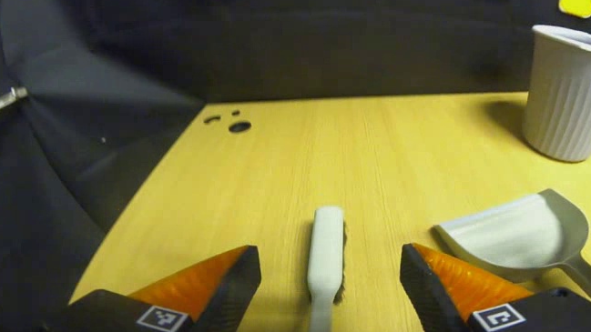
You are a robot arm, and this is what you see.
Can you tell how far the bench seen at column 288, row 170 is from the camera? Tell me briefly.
The camera is separated from the bench seen at column 288, row 170 by 42.1 cm.
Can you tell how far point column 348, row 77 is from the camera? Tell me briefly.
The camera is separated from point column 348, row 77 by 55.3 cm.
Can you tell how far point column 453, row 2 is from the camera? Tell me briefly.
The camera is separated from point column 453, row 2 by 40.5 cm.
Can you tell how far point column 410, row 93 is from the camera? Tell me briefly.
The camera is separated from point column 410, row 93 by 57.0 cm.
